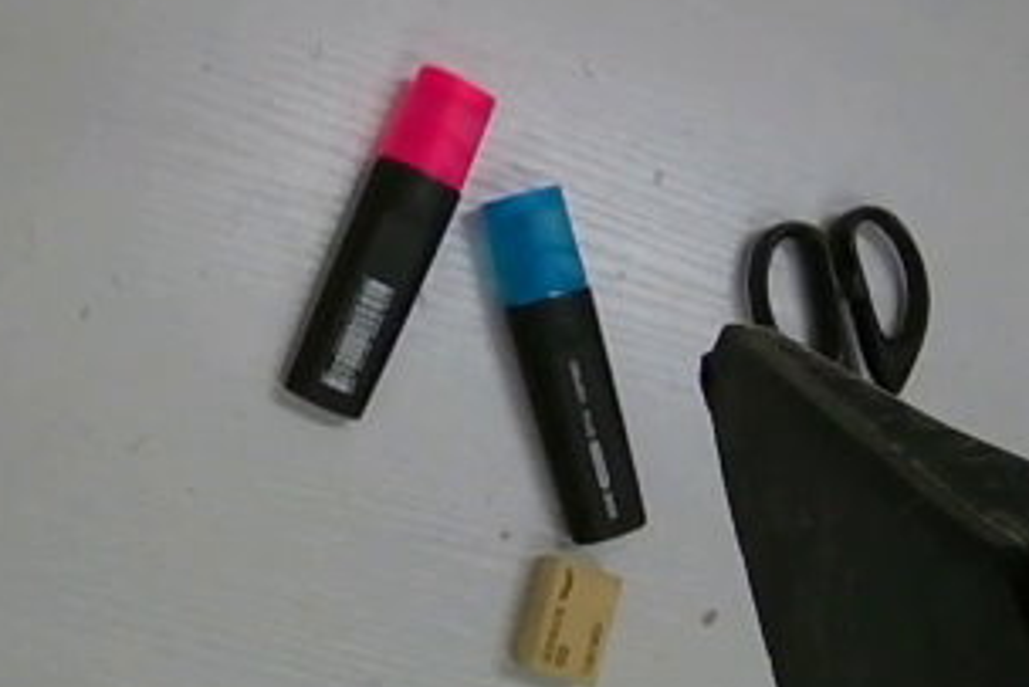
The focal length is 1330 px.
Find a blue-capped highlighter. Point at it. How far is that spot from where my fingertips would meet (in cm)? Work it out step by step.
Where the fingertips would meet: at (312, 353), depth: about 14.9 cm
Blue-capped highlighter: at (546, 299), depth: about 38.6 cm
Forward = object depth - fingertip depth = 38.6 - 14.9 = 23.7 cm
Right of the fingertips: about 5.9 cm
Down from the fingertips: about 1.0 cm
Total distance = sqrt(forward^2 + right^2 + down^2) = sqrt(23.7^2 + 5.9^2 + 1.0^2) = 24.4 cm
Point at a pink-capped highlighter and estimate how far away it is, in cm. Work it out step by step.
Location: (418, 174)
Edges: (319, 407), (461, 77)
Size in the image = sqrt((461 - 319)^2 + (407 - 77)^2) = 359 px
Actual size: about 10.4 cm
Distance = focal length * actual size / size in the image = 1330 * 10.4 / 359 = 38.5 cm
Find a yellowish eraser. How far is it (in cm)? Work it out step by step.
Location: (570, 614)
Edges: (552, 679), (582, 564)
Size in the image = sqrt((582 - 552)^2 + (679 - 564)^2) = 119 px
Actual size: about 3.3 cm
Distance = focal length * actual size / size in the image = 1330 * 3.3 / 119 = 36.9 cm
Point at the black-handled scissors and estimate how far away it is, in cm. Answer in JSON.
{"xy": [841, 306], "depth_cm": 42.3}
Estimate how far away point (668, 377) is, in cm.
40.8
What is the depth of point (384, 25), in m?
0.403
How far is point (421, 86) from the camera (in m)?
0.390
